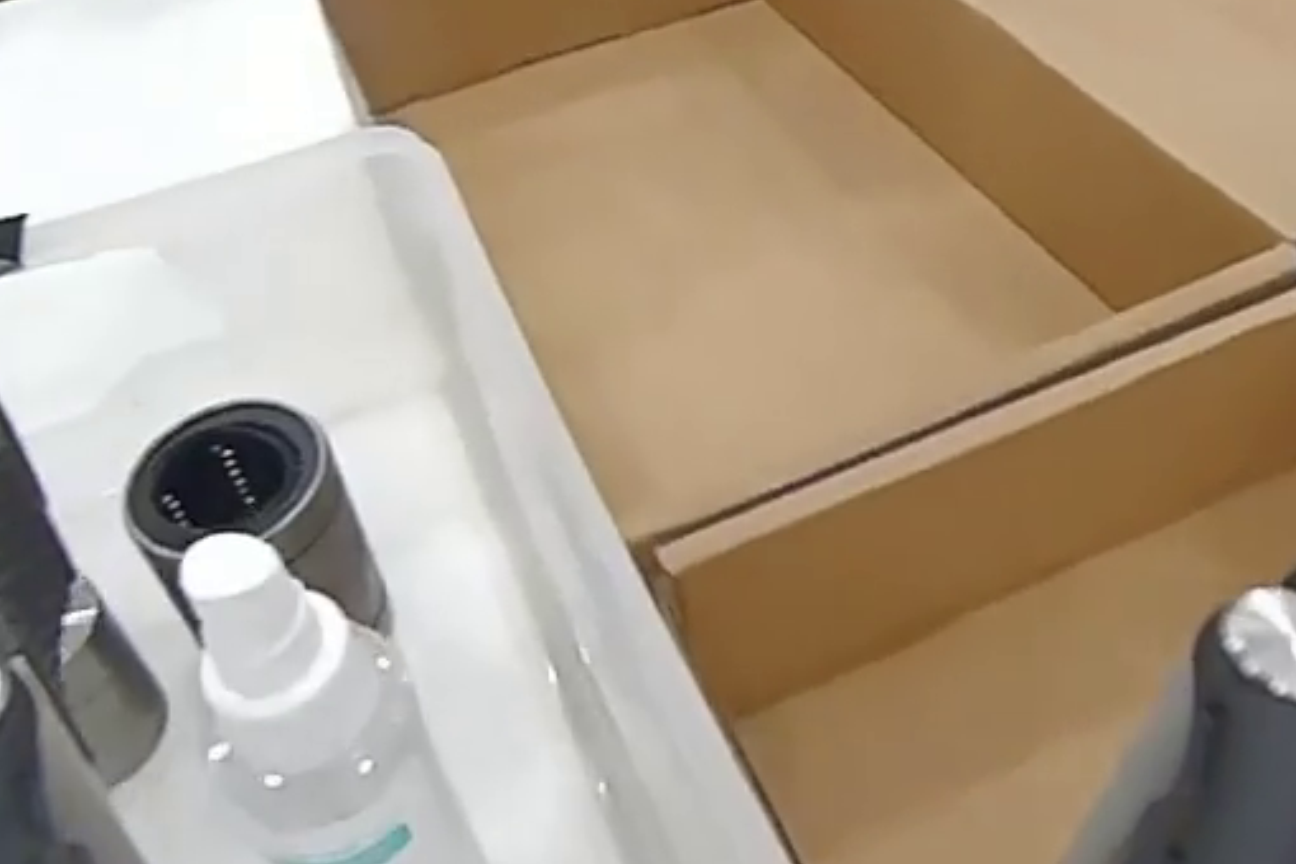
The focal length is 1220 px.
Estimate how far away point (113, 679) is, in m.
0.31
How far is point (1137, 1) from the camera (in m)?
0.53
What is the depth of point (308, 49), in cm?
60.3
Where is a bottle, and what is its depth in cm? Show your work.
Location: (321, 758)
Edges: (230, 804), (419, 722)
Size in pixels = sqrt((419 - 230)^2 + (804 - 722)^2) = 206 px
Real size: about 3.5 cm
Depth = focal length * real size / size in pixels = 1220 * 3.5 / 206 = 20.7 cm
